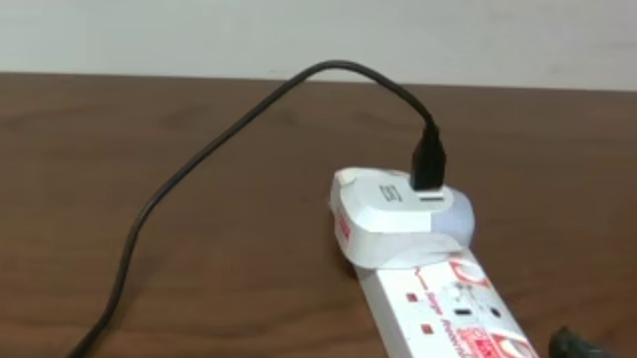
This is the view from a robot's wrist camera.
farther from camera: the spot at pixel column 415, row 59 than the spot at pixel column 185, row 169? Return a boolean.
true
I'd like the distance from the camera to the spot at pixel column 407, row 277. Use a full sentence.
From the viewpoint of this photo, the spot at pixel column 407, row 277 is 35.5 cm away.
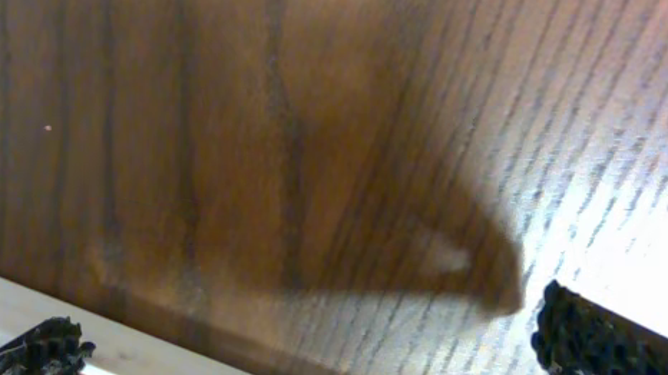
farther from camera: the spot at pixel column 591, row 341 than the spot at pixel column 210, row 176? Return a boolean.
false
I'd like the distance from the camera to the spot at pixel column 321, row 129. Use a full sentence.
From the viewpoint of this photo, the spot at pixel column 321, row 129 is 10.3 cm away.
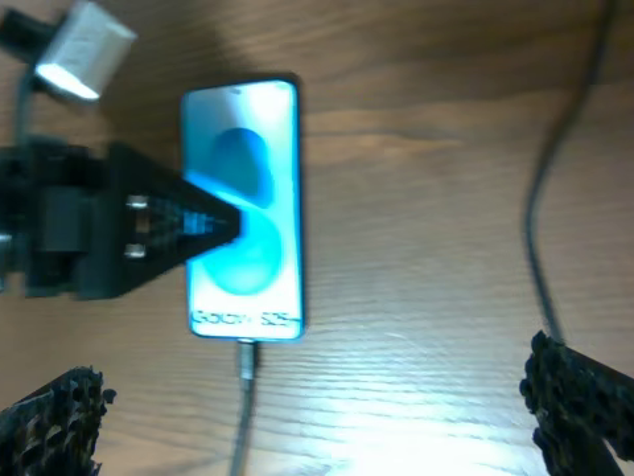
farther from camera: the spot at pixel column 215, row 179 than the spot at pixel column 0, row 107? Return a boolean.
false
I'd like the distance from the camera to the spot at pixel column 231, row 54. Use a full sentence.
From the viewpoint of this photo, the spot at pixel column 231, row 54 is 27.3 cm away.
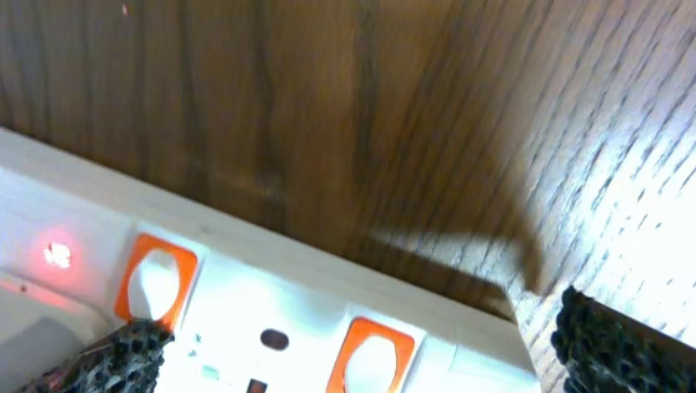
I'd like the distance from the camera to the spot at pixel column 60, row 69. Use a full sentence.
From the viewpoint of this photo, the spot at pixel column 60, row 69 is 10.5 cm away.
